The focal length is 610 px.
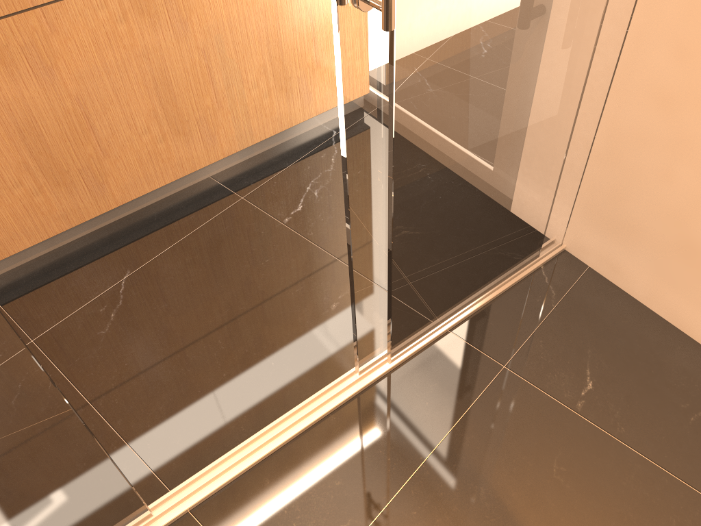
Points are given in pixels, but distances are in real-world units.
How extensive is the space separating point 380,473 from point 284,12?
1.79 meters

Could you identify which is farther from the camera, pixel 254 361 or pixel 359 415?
pixel 254 361

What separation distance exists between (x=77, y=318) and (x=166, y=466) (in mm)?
733

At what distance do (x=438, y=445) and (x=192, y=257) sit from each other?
122 centimetres

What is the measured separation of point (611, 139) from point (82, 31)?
177cm

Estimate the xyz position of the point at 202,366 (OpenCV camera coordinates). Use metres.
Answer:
(-0.51, 0.36, 2.08)

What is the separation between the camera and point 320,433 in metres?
1.89

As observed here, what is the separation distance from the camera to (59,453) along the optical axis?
1.33 m

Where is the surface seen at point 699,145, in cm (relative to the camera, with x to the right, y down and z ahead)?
(99, -33, 172)

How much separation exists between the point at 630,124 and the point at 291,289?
4.19 feet

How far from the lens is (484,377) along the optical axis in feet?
6.57

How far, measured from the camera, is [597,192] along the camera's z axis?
211 centimetres

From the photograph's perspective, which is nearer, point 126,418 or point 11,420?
point 11,420

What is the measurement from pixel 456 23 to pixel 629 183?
3.33 feet

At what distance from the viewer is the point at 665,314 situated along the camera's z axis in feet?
6.95

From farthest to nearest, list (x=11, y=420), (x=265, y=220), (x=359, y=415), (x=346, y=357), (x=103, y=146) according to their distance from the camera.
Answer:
(x=265, y=220), (x=103, y=146), (x=346, y=357), (x=359, y=415), (x=11, y=420)

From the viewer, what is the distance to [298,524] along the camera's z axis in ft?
5.60

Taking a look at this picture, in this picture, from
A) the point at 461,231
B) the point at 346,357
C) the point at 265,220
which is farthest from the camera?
the point at 265,220

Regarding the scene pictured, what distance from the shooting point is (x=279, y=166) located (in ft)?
9.20

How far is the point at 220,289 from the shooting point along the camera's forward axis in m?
2.31

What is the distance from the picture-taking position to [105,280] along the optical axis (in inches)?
93.2

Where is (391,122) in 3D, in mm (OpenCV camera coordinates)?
(90, -309, 1340)

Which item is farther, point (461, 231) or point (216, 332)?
point (216, 332)
